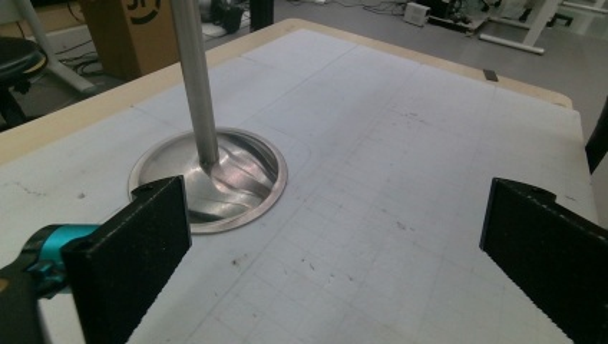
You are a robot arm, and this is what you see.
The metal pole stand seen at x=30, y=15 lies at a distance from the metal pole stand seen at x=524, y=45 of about 348.6 centimeters.
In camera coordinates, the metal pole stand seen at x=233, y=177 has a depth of 30.0 centimeters.
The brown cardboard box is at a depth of 145.8 centimeters.
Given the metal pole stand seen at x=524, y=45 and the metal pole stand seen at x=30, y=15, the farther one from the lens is the metal pole stand seen at x=524, y=45.
